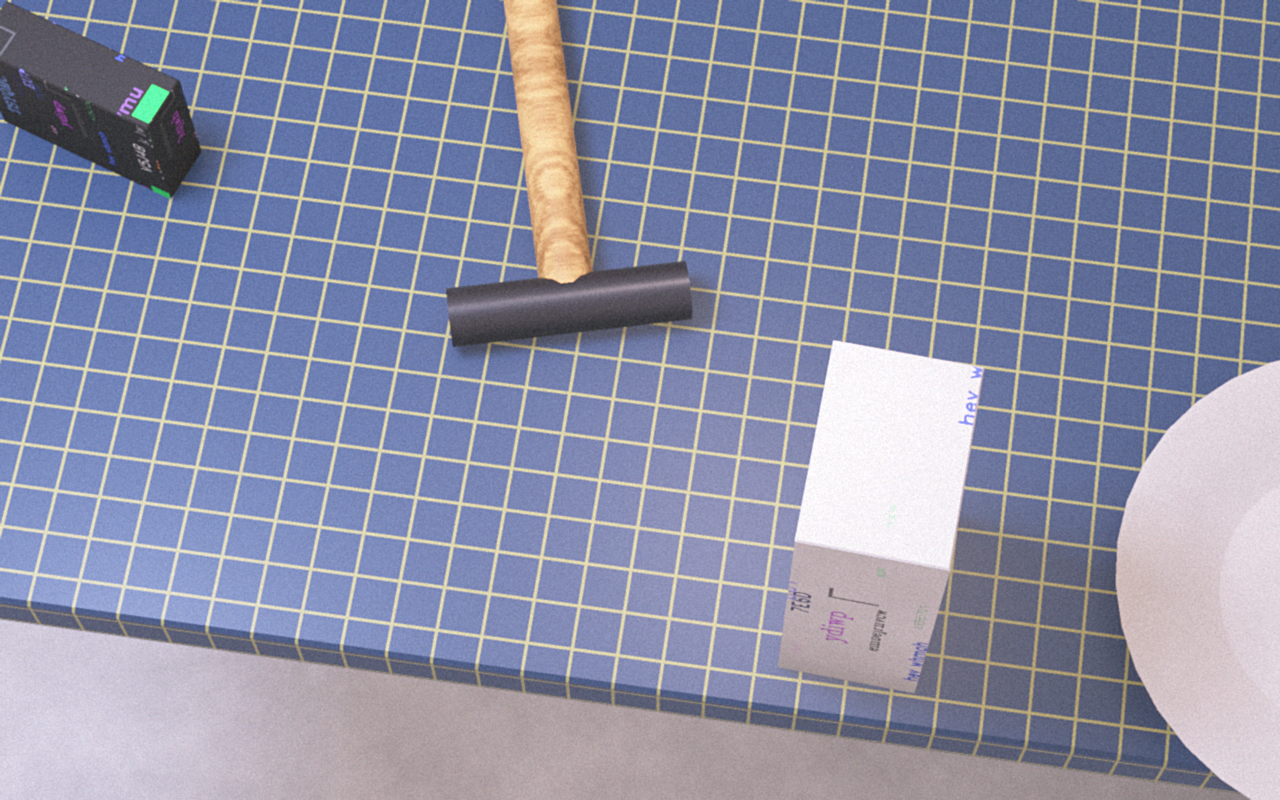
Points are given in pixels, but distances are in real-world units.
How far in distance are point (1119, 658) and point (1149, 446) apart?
4.02 inches

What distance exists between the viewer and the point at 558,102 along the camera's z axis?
1.306 meters

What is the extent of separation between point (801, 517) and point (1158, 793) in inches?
35.41

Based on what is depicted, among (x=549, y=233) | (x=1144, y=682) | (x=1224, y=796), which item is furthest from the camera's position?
(x=1224, y=796)

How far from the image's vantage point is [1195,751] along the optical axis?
1183 mm

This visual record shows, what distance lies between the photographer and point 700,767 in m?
1.909

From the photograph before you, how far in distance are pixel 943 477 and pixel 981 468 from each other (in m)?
0.177

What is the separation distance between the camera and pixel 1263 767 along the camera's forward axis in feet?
3.894

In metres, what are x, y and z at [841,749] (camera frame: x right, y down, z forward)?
(0.138, 0.239, 1.914)

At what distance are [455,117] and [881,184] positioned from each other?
0.205 meters

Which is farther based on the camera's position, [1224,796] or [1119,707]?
[1224,796]

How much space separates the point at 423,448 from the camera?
126.3 cm

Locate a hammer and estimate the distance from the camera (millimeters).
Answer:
[558,219], 1280 millimeters

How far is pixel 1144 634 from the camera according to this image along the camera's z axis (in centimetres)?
120.7

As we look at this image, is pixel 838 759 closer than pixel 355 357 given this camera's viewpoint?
No

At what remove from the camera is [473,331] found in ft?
4.146

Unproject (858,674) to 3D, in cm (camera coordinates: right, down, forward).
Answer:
(9.4, 11.9, 120.8)

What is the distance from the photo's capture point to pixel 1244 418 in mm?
1250
